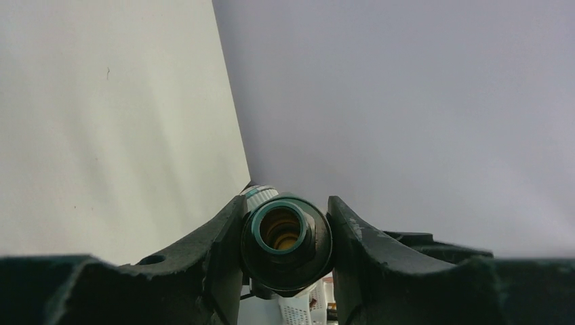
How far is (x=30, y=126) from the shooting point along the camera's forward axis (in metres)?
0.28

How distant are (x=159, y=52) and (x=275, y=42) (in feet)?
1.05

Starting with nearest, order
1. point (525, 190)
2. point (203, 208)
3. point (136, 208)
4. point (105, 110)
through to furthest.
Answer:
point (105, 110) → point (136, 208) → point (203, 208) → point (525, 190)

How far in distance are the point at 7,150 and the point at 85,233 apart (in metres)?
0.11

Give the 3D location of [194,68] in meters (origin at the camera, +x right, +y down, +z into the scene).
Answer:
(-0.191, -0.185, 0.568)

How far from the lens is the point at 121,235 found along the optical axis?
1.216 feet

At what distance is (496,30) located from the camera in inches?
24.09

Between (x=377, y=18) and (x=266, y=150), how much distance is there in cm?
42.3

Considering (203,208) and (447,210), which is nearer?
(203,208)

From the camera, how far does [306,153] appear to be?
795mm

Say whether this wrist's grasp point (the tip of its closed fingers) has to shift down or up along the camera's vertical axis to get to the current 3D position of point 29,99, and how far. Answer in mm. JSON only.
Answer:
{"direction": "up", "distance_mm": 81}

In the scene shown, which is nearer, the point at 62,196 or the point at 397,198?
the point at 62,196

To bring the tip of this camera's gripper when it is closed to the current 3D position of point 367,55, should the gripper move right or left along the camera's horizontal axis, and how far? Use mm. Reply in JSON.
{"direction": "right", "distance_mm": 177}

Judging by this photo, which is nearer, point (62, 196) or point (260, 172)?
point (62, 196)

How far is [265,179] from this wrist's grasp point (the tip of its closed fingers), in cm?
70.4

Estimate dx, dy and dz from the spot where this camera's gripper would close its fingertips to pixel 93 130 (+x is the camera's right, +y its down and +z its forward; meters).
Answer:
(-0.232, -0.058, 0.193)

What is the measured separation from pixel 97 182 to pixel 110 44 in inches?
7.08

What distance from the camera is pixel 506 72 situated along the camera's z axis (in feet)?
2.08

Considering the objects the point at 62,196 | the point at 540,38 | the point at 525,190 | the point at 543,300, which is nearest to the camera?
the point at 543,300

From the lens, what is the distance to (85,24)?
1.123 feet

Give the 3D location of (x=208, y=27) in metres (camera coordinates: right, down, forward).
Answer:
(-0.182, -0.297, 0.635)

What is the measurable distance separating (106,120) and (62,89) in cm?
6.0

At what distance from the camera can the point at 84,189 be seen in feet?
1.07

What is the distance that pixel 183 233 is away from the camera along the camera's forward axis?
496 millimetres

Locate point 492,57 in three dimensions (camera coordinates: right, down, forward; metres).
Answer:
(0.436, -0.232, 0.630)

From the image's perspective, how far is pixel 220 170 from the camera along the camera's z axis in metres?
0.64
